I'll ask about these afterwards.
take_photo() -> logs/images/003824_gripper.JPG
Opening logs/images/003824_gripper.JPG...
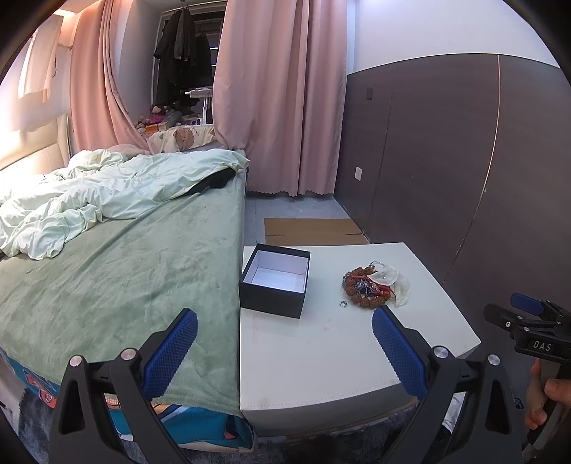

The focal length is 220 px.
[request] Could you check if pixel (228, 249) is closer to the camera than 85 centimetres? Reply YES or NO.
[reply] YES
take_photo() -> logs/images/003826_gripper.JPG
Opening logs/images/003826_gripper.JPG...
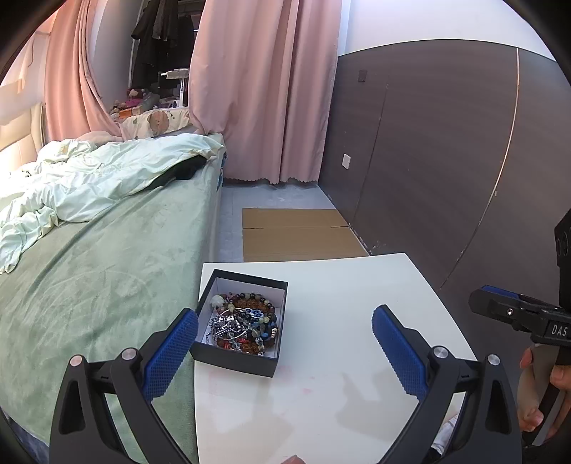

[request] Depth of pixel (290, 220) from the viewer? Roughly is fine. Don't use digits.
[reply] One hundred forty-three centimetres
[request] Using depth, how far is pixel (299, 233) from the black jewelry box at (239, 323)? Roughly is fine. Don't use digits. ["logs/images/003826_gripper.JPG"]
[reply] One hundred eight centimetres
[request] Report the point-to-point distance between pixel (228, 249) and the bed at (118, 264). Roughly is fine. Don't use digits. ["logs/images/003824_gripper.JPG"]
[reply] Twenty-nine centimetres
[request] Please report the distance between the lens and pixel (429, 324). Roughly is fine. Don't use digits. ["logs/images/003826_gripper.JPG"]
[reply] Thirty-two centimetres
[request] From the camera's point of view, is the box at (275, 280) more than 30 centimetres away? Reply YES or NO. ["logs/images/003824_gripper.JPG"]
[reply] YES
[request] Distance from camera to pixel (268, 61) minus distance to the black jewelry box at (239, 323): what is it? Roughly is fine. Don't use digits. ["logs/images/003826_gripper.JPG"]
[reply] Eighty-seven centimetres
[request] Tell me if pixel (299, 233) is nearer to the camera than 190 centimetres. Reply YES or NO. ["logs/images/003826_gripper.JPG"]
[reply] YES
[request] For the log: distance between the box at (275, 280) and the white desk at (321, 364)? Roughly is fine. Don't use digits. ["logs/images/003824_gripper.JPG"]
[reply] Twenty centimetres
